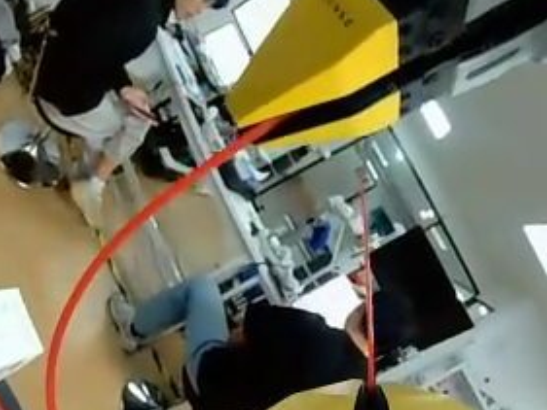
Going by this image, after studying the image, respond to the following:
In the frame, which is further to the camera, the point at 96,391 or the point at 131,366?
the point at 131,366

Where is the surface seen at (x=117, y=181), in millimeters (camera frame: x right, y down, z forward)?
(-1003, -145, 2488)

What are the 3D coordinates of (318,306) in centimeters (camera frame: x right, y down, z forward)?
(21.0, 49.9, 197.9)

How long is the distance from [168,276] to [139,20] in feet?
5.10

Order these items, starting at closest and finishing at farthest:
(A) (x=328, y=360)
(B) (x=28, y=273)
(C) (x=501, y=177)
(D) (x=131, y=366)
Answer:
(A) (x=328, y=360)
(B) (x=28, y=273)
(D) (x=131, y=366)
(C) (x=501, y=177)

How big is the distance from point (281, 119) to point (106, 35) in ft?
4.59

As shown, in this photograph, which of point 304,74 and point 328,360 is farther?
point 328,360

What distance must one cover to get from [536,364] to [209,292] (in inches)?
167.21

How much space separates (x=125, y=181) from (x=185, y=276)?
30.64 inches

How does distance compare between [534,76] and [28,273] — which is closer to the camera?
[28,273]

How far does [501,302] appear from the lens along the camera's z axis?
177.86 inches

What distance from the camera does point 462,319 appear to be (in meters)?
1.86

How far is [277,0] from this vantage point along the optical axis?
2209 millimetres

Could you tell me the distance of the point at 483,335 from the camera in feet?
13.53

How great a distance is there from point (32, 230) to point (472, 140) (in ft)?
12.33

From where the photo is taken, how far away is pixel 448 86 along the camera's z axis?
0.413 ft

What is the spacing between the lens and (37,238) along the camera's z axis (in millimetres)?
1540

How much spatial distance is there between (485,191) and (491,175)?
0.39 meters

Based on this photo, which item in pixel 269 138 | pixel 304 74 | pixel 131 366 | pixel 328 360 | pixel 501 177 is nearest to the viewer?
pixel 304 74

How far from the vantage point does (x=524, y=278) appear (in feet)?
12.73

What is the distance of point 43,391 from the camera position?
1.14 meters

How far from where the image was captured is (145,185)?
2.92 meters

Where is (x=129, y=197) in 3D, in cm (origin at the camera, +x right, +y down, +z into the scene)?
(-94.6, -5.0, 256.3)
